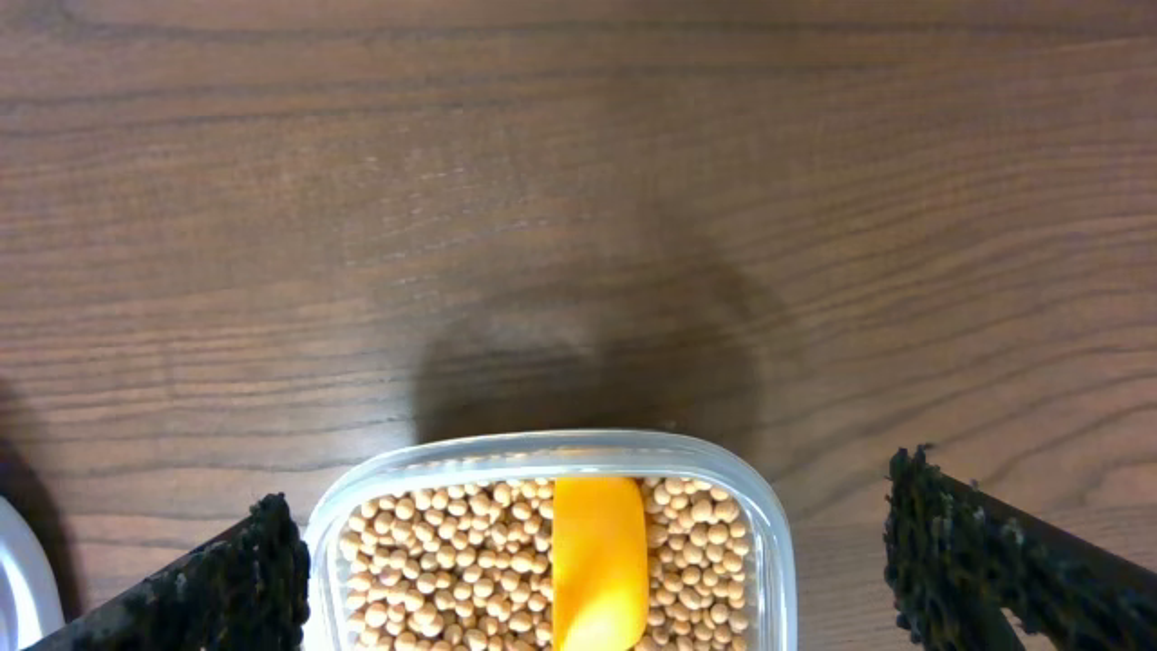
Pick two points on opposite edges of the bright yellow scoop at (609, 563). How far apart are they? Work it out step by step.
True span: about 3.0 cm
Edges: (554, 564), (646, 563)
Apparent span = sqrt((646 - 554)^2 + (564 - 563)^2) = 92 px
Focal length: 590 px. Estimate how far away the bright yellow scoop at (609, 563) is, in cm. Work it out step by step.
Distance from the camera = focal length * true span / apparent span = 590 * 3.0 / 92 = 19.2 cm
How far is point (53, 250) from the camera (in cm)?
24.7
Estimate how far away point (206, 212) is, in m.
0.24
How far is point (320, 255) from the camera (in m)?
0.24
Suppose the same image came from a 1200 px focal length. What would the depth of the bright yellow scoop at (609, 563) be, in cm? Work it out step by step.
Distance from the camera = focal length * true span / apparent span = 1200 * 3.0 / 92 = 39.1 cm
